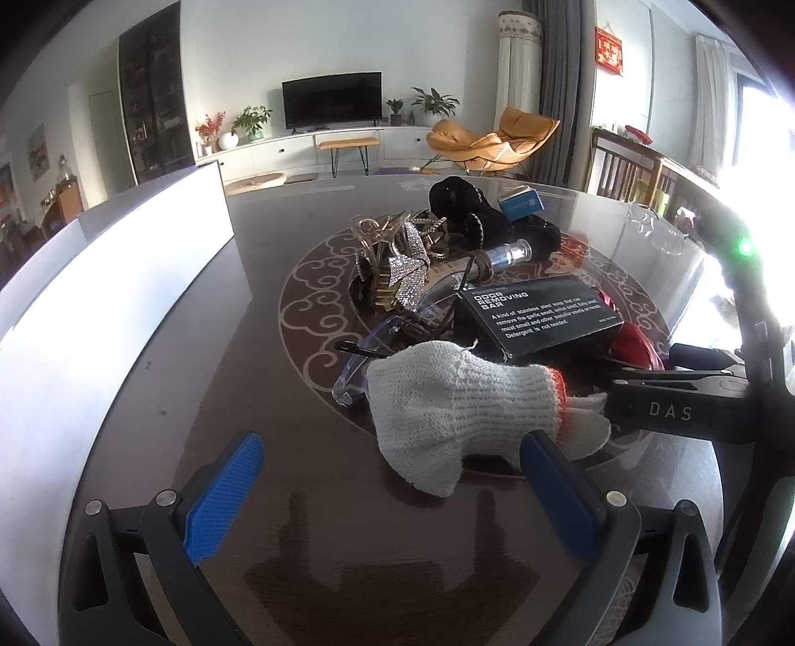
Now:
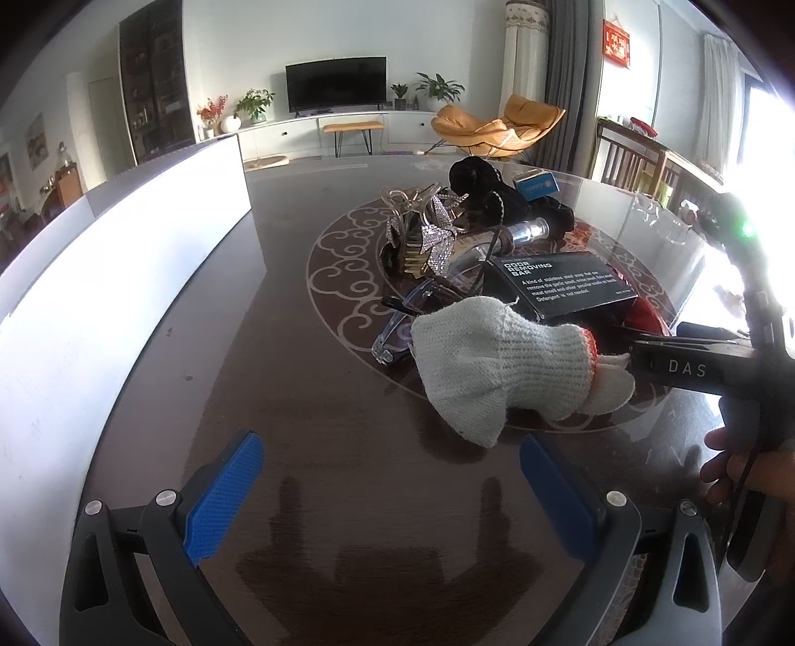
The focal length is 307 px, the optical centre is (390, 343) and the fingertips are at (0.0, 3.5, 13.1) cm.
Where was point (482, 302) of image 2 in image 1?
[434, 348]
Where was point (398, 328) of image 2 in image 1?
[362, 367]
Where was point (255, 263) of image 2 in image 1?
[239, 289]
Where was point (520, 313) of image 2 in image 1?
[482, 355]
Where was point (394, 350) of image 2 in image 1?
[357, 390]
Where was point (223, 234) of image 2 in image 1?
[205, 262]
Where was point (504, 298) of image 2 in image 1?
[464, 340]
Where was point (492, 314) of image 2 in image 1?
[445, 362]
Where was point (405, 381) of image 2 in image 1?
[366, 424]
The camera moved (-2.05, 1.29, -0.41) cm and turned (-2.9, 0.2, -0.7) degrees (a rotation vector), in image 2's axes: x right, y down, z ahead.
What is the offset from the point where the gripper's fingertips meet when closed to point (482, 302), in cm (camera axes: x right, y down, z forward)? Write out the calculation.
Same point in image 1: (434, 348)
Lens distortion: small
Corrected for the turn = (434, 348) rotated by (2.9, -0.2, 0.7) degrees = (433, 333)
Disparity in x = 433 − 482 = -49 px
Pixels from centre = 433 − 390 = 43 px
Depth = (focal length × move right − pixels from centre × move ahead) ÷ disparity = (307 × (-2.05) − 43 × (-0.41)) ÷ (-49) = (-629.35 − (-17.63)) ÷ (-49) = -611.72 ÷ (-49) = 12.5 cm
Right of the camera ≈ 3.9 cm
Down from the camera ≈ -1.8 cm
From the fingertips = (right, down, depth) − fingertips = (3.9, -1.8, 12.5) − (0.0, 3.5, 13.1) = (3.9, -5.3, -0.6) cm
Between the fingers? no
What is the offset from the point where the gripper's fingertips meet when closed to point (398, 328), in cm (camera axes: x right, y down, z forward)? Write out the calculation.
Same point in image 1: (362, 367)
Lens distortion: small
Corrected for the turn = (362, 367) rotated by (2.9, -0.2, 0.7) degrees = (361, 351)
Disparity in x = 361 − 398 = -37 px
Pixels from centre = 361 − 390 = -29 px
Depth = (focal length × move right − pixels from centre × move ahead) ÷ disparity = (307 × (-2.05) − (-29) × (-0.41)) ÷ (-37) = (-629.35 − 11.89) ÷ (-37) = -641.24 ÷ (-37) = 17.3 cm
Right of the camera = (x − centre x) × depth ÷ focal length = (398 − 390) × 17.3 ÷ 307 = 0.5 cm
Down from the camera = (y − centre y) × depth ÷ focal length = (328 − 343) × 17.3 ÷ 307 = -0.8 cm
From the fingertips = (right, down, depth) − fingertips = (0.5, -0.8, 17.3) − (0.0, 3.5, 13.1) = (0.5, -4.3, 4.2) cm
Between the fingers? no
